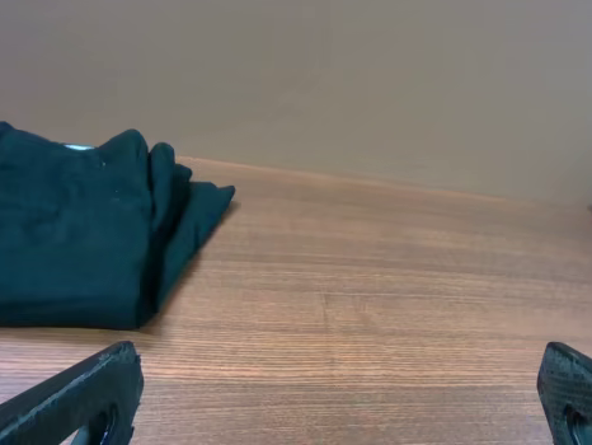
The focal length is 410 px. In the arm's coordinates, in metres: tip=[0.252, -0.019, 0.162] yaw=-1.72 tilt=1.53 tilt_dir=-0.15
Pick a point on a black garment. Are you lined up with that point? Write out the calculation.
Black garment: pixel (73, 228)
Where the gripper would land if it went straight down: below the picture
Gap right in the picture ≈ -0.198 m
Gap up in the picture ≈ 0.220 m
Picture right, in the arm's axes = (cos(yaw), sin(yaw)) = (cos(-1.72), sin(-1.72)) = (-0.149, -0.989)
Picture up, in the arm's axes = (-sin(yaw), cos(yaw)) = (0.989, -0.149)
Move = gap right × picture right + gap up × picture up = -0.198 × (-0.149, -0.989) + 0.220 × (0.989, -0.149) = (0.247, 0.163) m
Target = tip + move = (0.252, -0.019) + (0.247, 0.163) = (0.499, 0.144) m
Length of the move = √(0.247² + 0.163²) = 0.296 m
Lined up (within 0.02 m)? 0.296 ≥ 0.02, so no
